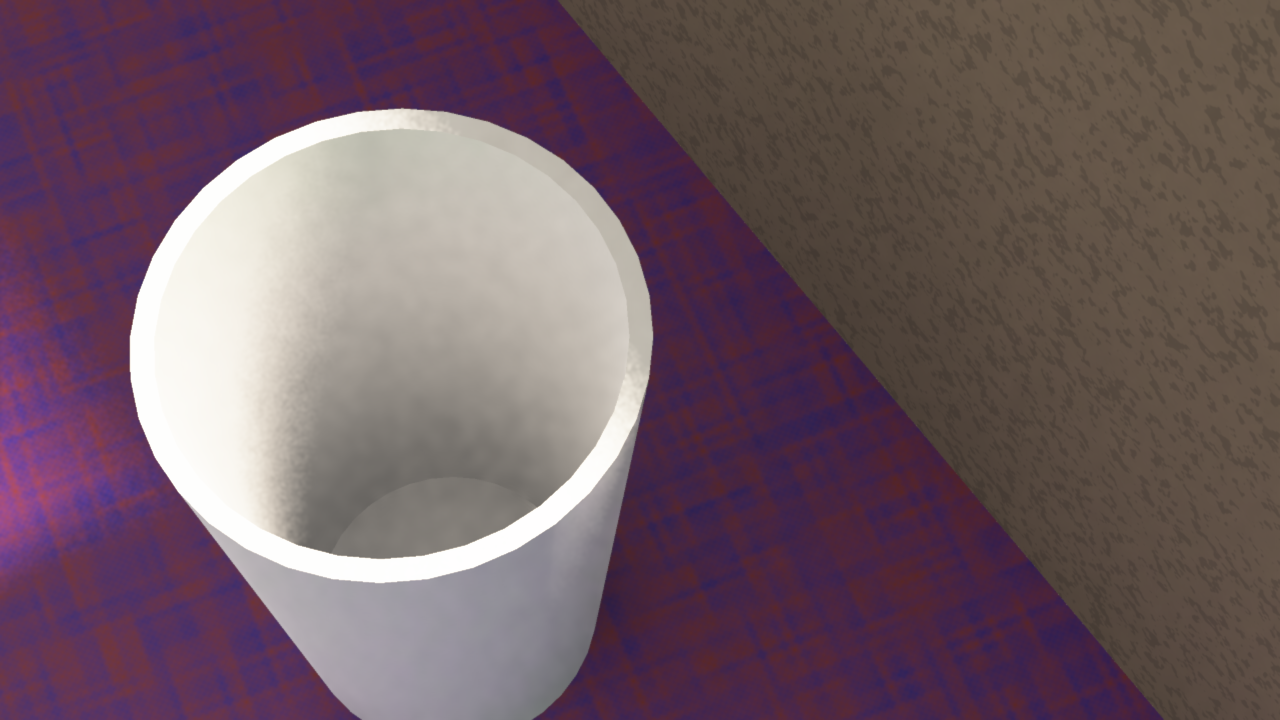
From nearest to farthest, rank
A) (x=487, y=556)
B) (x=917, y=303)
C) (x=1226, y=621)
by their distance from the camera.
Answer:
1. (x=487, y=556)
2. (x=1226, y=621)
3. (x=917, y=303)

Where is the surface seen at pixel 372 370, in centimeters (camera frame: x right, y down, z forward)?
(-4.0, 0.2, 42.3)

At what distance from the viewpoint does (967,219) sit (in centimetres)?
39.3

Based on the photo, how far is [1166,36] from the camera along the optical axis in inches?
12.31

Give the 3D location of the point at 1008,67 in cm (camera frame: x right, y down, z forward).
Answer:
(4.6, -3.6, 35.3)

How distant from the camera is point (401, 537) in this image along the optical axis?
45.2 centimetres

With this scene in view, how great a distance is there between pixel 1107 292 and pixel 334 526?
0.459ft

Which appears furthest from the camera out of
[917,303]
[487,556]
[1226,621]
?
[917,303]

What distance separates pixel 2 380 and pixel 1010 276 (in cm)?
17.5

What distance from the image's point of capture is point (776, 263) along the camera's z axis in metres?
0.476

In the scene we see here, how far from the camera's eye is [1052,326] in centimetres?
38.9

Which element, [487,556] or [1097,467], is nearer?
[487,556]

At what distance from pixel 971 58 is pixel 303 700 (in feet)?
0.512

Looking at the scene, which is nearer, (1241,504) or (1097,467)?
(1241,504)

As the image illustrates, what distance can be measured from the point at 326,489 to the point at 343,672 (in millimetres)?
42

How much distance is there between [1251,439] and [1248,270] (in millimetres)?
33

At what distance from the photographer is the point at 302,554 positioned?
1.144ft

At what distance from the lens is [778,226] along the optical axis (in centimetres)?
46.5

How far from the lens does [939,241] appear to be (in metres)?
0.407

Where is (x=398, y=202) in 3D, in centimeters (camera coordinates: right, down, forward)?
(-3.3, -2.1, 38.8)

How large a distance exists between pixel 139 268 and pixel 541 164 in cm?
12.8

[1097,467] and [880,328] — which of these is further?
[880,328]

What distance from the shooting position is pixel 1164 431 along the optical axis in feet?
1.234
